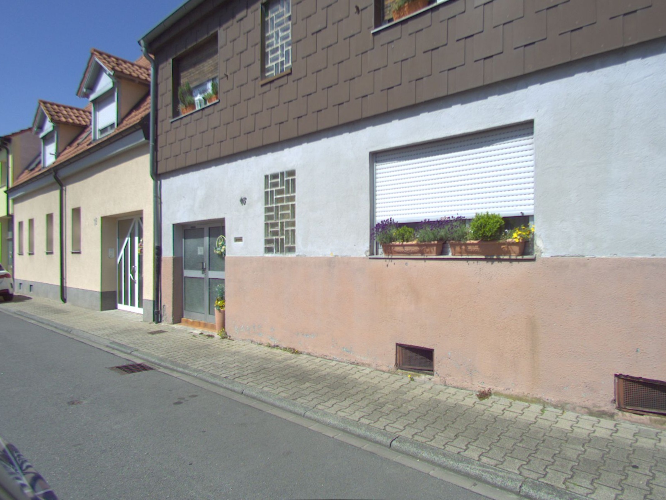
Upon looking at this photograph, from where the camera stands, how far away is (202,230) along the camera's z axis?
8249 mm

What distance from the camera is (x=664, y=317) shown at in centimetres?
328

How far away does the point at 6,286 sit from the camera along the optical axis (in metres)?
14.2

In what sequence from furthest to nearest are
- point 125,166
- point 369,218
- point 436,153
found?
point 125,166 > point 369,218 > point 436,153

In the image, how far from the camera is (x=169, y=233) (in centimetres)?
879

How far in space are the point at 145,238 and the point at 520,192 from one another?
7958 mm

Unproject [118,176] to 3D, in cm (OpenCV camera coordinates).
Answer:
(-530, -176, 1032)

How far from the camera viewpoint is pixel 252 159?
270 inches

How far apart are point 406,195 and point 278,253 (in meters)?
2.42

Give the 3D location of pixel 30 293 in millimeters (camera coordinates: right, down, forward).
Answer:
(-11589, 1631, 16110)

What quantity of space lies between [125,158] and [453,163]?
8.38 m

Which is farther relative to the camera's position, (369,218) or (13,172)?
(13,172)

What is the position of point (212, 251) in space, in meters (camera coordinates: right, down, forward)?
(-2.35, 0.02, 8.13)

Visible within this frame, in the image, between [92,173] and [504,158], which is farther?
[92,173]

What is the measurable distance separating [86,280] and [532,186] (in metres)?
12.0

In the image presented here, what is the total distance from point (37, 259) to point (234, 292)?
1226cm

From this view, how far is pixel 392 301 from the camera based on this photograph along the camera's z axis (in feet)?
16.4

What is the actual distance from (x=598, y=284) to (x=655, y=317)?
1.51 ft

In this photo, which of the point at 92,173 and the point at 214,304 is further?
the point at 92,173

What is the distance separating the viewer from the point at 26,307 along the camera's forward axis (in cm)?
1321

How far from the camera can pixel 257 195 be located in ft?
22.2

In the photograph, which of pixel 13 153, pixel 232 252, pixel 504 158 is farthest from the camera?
pixel 13 153

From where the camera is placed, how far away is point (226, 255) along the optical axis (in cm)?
735
